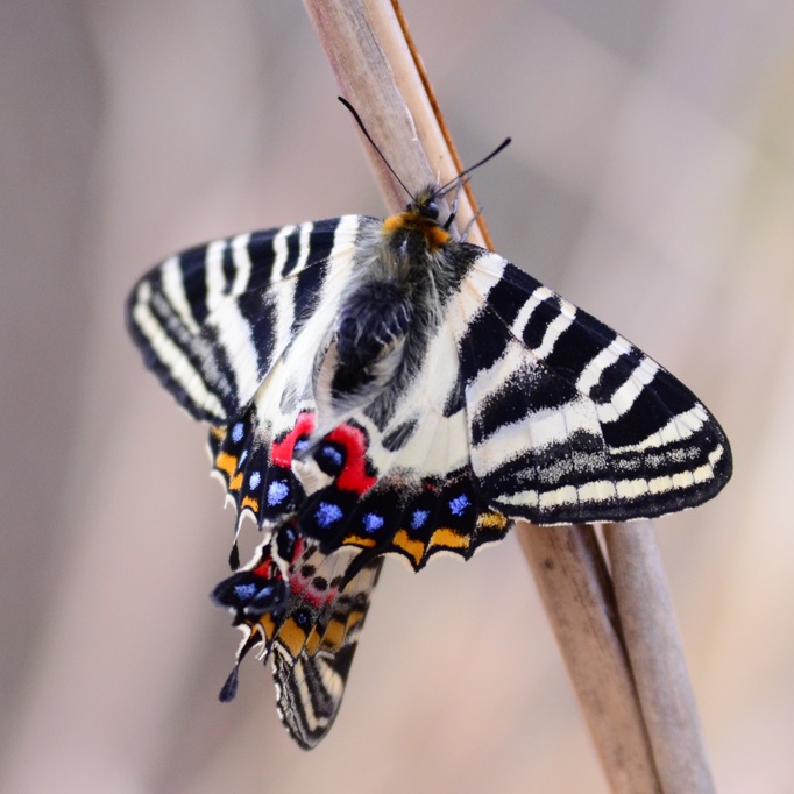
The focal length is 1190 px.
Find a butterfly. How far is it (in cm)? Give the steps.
Pixel: (399, 417)
Edges: (175, 398), (718, 427)
Apparent size = √((718 - 175)² + (427 - 398)²) = 544 px
Physical size ≈ 4.7 cm
Depth = focal length × physical size / apparent size = 1190 × 4.7 / 544 = 10.3 cm
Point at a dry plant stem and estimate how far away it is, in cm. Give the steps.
Pixel: (593, 647)
Edges: (552, 529), (640, 791)
Apparent size = √((640 - 552)² + (791 - 529)²) = 276 px
Physical size ≈ 2.1 cm
Depth = focal length × physical size / apparent size = 1190 × 2.1 / 276 = 9.1 cm
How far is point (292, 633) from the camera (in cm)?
10.1
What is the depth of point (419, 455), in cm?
10.2
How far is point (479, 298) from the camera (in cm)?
10.4
